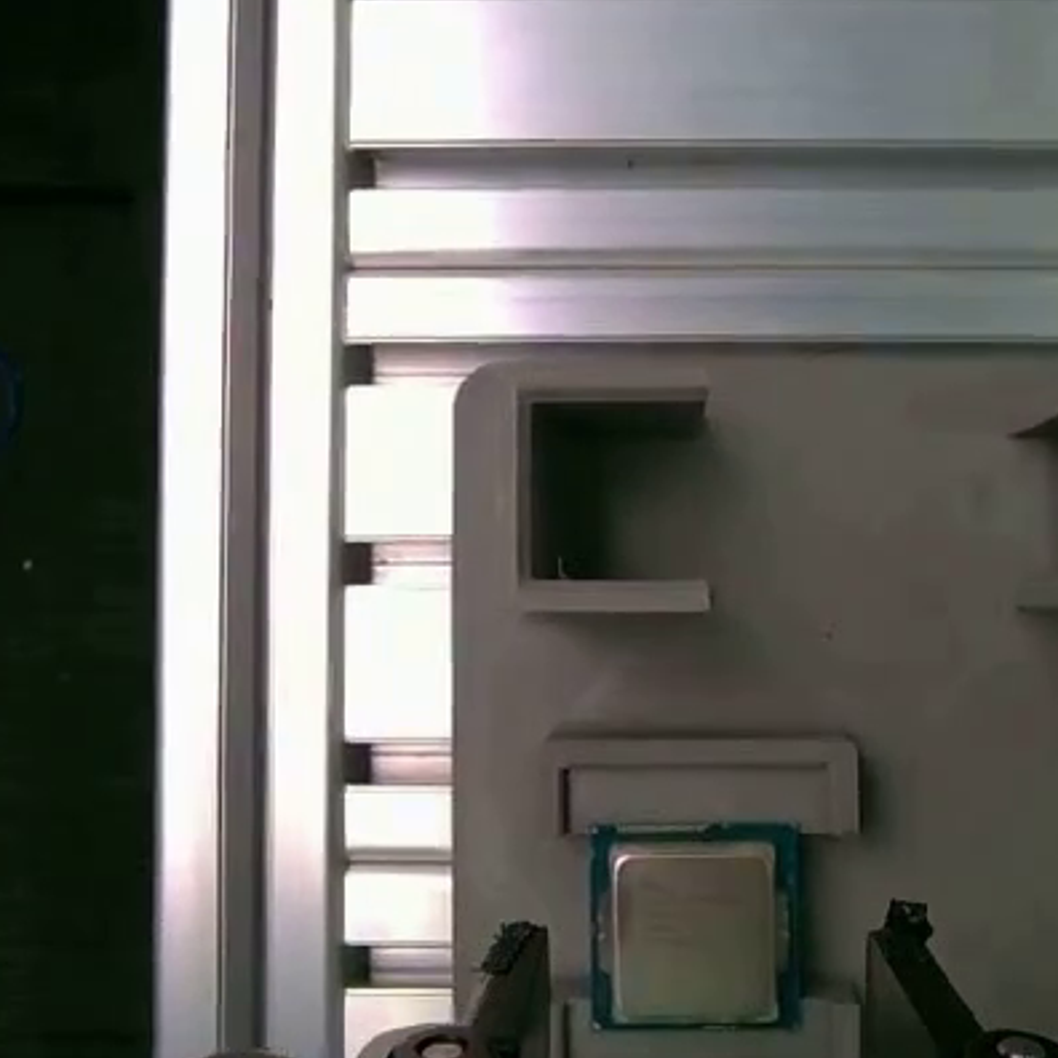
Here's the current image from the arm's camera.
> Can you tell me if the small square silvery-grey metal cpu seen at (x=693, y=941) is too wide for a gripper that opens to 20 mm? Write 1 for yes and 0 for no.
1
> Which horizontal direction must the grey moulded plastic tray seen at (x=824, y=594) itself travel to be centred in the picture?
left
> In the camera image, is the small square silvery-grey metal cpu up or down from the grey moulded plastic tray seen at (x=824, y=594)?
down
> Left or right: in which direction does the small square silvery-grey metal cpu need to move to be horizontally centred, with the camera kept still?
left
